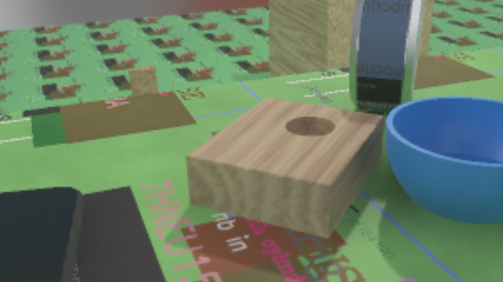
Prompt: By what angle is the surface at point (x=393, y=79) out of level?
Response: 76°.

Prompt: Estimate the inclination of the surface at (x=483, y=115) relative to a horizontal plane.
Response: 83°.

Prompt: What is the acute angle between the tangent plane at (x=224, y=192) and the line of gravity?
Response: 0°.

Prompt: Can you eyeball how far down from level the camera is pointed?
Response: 24°.

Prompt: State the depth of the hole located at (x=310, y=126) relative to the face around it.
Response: 8mm.

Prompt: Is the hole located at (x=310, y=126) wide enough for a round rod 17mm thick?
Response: Yes.

